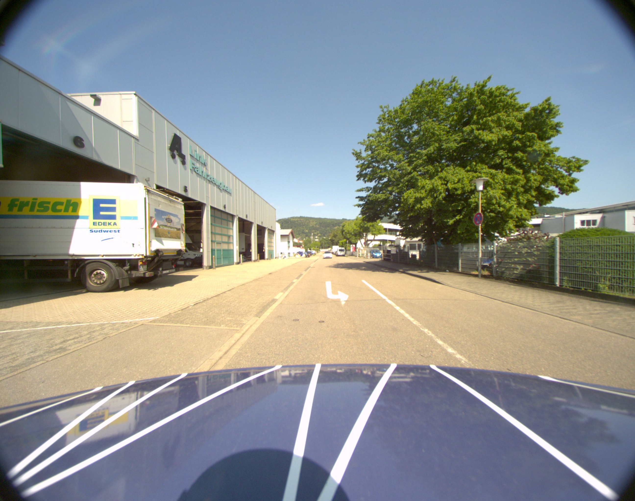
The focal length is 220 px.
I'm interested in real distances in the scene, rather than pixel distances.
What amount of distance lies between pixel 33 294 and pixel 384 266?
68.4 ft

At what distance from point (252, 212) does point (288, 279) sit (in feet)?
52.0

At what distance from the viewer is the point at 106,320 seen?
5.20 m

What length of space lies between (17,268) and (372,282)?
13.3m

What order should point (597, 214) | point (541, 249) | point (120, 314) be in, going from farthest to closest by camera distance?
point (597, 214), point (541, 249), point (120, 314)

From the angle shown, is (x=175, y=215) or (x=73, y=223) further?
(x=175, y=215)

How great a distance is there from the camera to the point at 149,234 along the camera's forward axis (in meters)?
7.56

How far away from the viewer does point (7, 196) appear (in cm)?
688

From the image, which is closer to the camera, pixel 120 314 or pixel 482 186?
pixel 120 314

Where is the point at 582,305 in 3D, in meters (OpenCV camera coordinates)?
(6.97, 1.40, 5.90)

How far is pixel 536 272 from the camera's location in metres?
8.44

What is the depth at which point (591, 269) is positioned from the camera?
6334mm

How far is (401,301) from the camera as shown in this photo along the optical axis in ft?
23.1

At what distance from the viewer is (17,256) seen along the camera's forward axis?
6.97 meters

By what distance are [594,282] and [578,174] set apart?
933 centimetres

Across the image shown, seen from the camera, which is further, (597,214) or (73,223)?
(597,214)

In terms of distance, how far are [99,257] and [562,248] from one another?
1481cm

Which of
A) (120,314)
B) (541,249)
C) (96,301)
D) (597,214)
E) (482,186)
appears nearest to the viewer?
(120,314)

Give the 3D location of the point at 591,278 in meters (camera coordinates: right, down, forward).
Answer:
(7.75, 0.72, 6.34)

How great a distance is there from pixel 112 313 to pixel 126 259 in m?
2.28

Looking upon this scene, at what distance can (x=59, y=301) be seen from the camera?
6.69 metres

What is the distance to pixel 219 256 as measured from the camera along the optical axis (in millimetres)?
18412

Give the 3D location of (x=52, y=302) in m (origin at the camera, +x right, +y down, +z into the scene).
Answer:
(-7.85, 1.47, 6.58)
